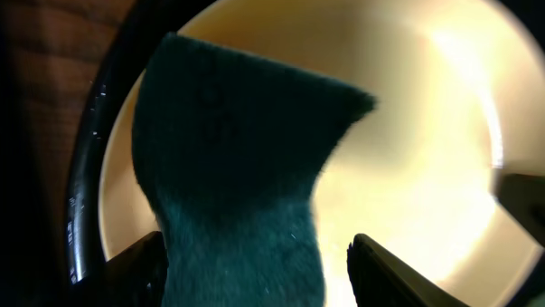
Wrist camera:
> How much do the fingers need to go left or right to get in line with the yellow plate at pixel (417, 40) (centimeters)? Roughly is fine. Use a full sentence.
To be in line with the yellow plate, the fingertips should slide 7cm right.
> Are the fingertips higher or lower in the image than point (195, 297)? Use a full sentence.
In the image, the fingertips appear higher than point (195, 297).
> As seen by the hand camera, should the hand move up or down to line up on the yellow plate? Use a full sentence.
In the camera picture, the jaws need to travel toward the yellow plate by going up.
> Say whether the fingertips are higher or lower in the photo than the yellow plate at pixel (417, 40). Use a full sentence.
The fingertips are lower in the photo.
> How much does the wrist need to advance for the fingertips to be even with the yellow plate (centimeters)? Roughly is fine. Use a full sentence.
The approach-axis offset between the TCP and the yellow plate is 6cm.
